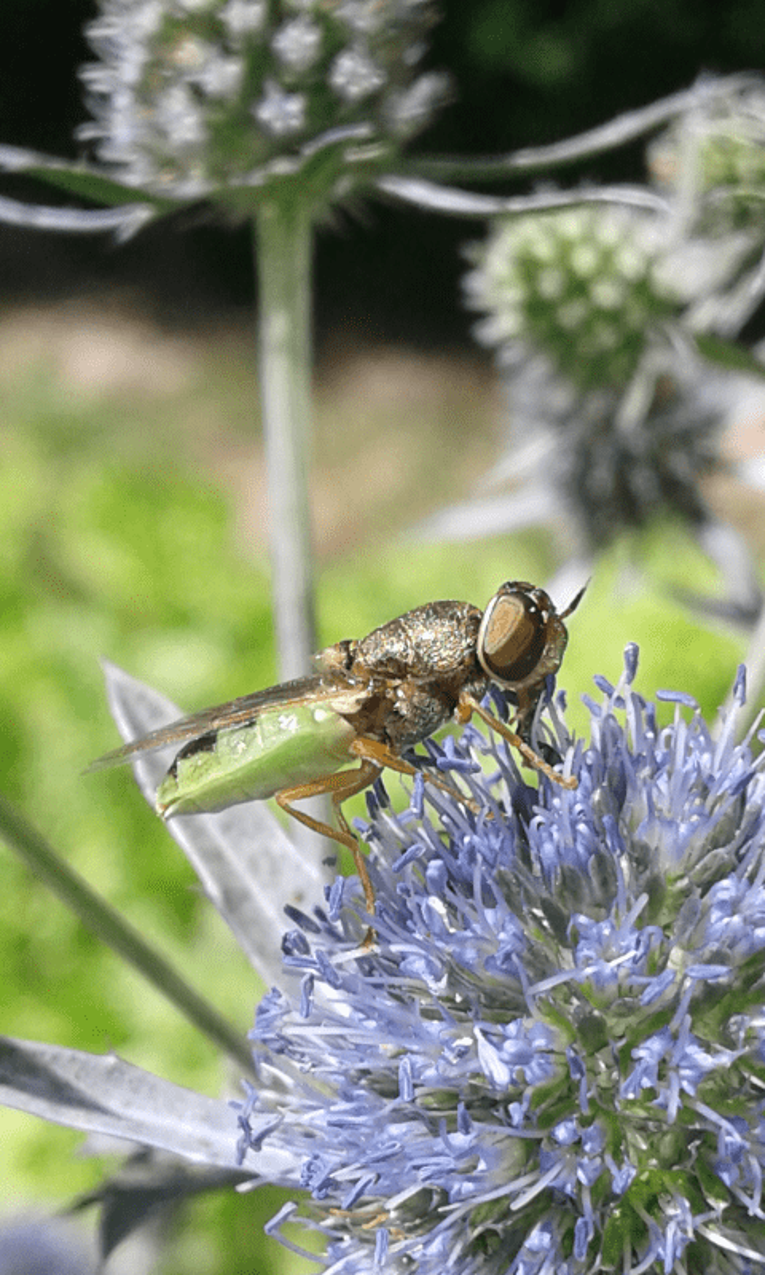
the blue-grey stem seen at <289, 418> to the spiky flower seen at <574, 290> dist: 0.027 metres
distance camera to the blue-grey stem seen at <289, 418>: 0.067 metres
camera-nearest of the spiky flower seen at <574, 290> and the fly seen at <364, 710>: the fly
